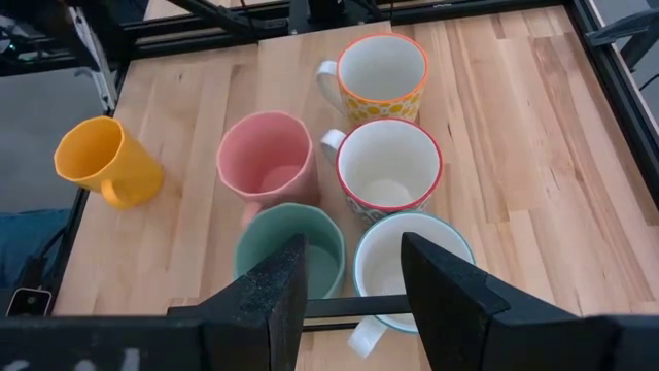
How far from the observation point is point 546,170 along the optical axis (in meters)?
0.403

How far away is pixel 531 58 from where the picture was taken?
473 millimetres

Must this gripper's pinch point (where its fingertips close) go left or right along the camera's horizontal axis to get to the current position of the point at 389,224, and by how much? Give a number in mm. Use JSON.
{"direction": "right", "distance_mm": 37}

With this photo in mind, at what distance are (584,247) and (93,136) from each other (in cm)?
59.6

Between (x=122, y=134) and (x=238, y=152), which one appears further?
(x=122, y=134)

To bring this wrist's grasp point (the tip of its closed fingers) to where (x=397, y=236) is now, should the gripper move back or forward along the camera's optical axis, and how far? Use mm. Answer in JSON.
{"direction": "forward", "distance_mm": 141}

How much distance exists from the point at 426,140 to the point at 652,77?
0.378m

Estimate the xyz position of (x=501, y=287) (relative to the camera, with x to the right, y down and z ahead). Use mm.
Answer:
(36, 20, 68)

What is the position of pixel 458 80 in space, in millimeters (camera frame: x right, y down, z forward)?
(190, -152, 475)

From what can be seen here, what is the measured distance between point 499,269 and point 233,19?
0.520 m

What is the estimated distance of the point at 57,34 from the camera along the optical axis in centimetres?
49.5

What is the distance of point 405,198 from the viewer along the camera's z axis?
1.187ft

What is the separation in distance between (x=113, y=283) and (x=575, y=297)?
0.535m

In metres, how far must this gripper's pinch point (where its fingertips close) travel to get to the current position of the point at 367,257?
0.141

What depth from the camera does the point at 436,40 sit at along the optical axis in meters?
0.511

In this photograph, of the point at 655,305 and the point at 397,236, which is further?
the point at 655,305

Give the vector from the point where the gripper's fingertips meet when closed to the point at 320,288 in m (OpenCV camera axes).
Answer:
(-0.016, 0.082, 0.225)

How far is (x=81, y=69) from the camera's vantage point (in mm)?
589

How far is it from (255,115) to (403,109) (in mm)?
139

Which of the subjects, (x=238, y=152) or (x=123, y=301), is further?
(x=123, y=301)

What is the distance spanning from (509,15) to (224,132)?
1.546ft

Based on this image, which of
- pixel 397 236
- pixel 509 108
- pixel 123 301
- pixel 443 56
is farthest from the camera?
pixel 443 56

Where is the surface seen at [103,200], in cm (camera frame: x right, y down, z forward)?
(-31.9, 1.9, 47.4)

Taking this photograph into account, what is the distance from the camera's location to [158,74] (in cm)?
56.6

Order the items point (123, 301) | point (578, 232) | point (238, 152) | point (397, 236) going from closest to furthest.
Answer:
1. point (397, 236)
2. point (238, 152)
3. point (578, 232)
4. point (123, 301)

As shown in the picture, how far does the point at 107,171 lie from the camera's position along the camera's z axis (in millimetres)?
381

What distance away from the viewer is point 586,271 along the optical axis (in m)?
0.352
